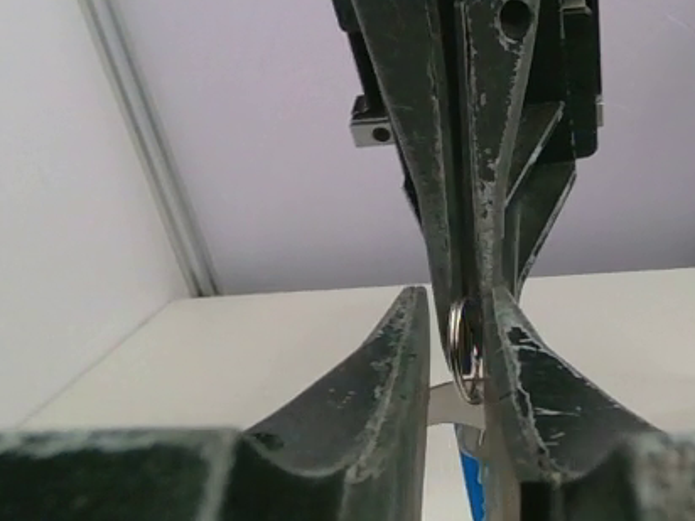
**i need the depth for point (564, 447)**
70 mm from the camera.

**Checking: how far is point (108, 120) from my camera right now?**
It's about 929 mm away.

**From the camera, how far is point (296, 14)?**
It's about 827 mm away.

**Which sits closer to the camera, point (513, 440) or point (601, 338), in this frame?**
That's point (513, 440).

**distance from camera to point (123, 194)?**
Depth: 945 mm.

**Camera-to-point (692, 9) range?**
It's roughly 655 mm from the lens.

